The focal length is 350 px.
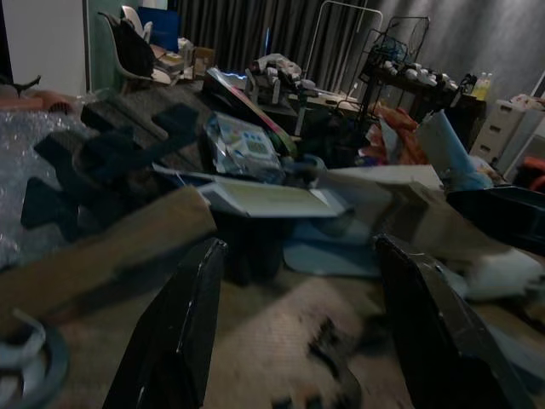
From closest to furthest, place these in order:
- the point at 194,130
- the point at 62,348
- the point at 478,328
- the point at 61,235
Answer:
the point at 478,328 → the point at 62,348 → the point at 61,235 → the point at 194,130

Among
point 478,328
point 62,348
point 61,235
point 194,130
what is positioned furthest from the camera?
point 194,130

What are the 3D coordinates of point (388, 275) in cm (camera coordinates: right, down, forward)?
(3.2, 2.2, 10.1)

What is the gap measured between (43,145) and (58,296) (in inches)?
4.32

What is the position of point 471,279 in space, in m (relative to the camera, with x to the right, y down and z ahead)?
(0.173, 0.070, 0.308)

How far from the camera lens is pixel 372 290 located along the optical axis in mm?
304

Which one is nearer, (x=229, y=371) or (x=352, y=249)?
(x=229, y=371)

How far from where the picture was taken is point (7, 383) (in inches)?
6.60

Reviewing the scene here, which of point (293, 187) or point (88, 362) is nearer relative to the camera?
point (88, 362)

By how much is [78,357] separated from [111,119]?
0.20 m

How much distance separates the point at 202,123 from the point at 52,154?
0.570 feet

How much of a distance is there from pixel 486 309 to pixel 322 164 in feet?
0.82

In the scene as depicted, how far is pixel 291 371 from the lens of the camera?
21.4 cm

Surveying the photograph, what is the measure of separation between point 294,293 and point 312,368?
0.227 feet

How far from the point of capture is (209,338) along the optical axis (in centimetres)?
8.9

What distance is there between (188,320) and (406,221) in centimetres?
27.8

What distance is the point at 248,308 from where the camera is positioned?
254mm

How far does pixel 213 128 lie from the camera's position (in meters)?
0.37

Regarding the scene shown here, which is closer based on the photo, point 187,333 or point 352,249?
point 187,333

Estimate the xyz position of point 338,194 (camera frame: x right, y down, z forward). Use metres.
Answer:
(0.063, -0.007, 0.358)

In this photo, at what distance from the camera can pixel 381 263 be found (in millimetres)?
108

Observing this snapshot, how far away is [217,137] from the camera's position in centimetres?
35.4

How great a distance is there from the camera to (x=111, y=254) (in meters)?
0.20
